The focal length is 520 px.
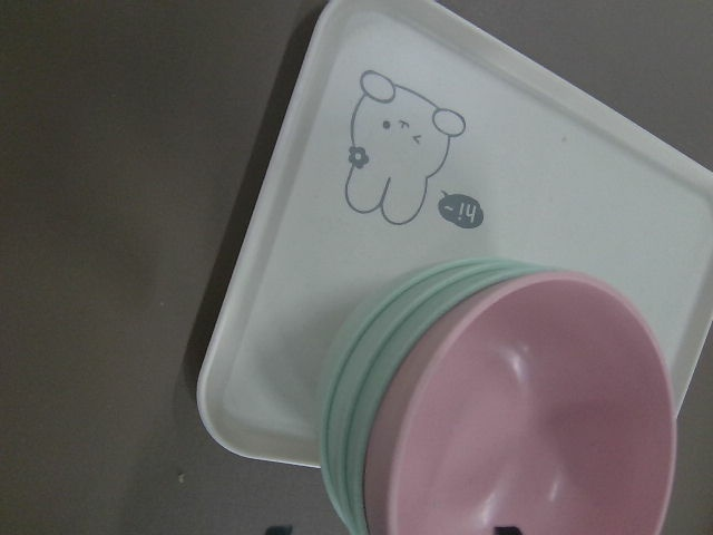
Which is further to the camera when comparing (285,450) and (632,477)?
(285,450)

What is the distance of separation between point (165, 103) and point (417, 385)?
149 millimetres

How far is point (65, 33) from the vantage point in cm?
19.3

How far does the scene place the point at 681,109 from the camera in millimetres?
317

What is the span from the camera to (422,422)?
0.23 m

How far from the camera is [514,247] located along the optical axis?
0.28 meters

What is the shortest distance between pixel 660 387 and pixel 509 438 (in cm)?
7.2

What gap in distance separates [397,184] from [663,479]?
0.553 ft

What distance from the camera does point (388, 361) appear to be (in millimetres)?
179

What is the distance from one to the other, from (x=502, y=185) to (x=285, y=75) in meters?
0.13

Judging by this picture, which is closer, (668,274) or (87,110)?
(87,110)

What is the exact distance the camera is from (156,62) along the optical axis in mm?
206

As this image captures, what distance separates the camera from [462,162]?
26.3cm

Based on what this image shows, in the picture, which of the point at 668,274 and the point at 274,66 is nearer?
the point at 274,66

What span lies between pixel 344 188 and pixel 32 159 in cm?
12.6

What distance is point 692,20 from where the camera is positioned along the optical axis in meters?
0.31

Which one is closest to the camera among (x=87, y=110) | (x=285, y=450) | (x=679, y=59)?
(x=87, y=110)

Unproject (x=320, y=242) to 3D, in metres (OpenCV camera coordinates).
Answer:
(-0.017, -0.013, 0.242)

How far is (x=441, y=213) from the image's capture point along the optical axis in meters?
0.26

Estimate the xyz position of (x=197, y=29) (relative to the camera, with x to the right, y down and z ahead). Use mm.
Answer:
(-64, -98, 210)

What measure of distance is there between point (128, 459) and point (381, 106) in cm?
19.5

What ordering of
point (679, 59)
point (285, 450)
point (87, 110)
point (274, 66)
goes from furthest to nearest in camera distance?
1. point (679, 59)
2. point (285, 450)
3. point (274, 66)
4. point (87, 110)

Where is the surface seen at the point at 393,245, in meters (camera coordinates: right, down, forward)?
(0.018, -0.012, 0.256)
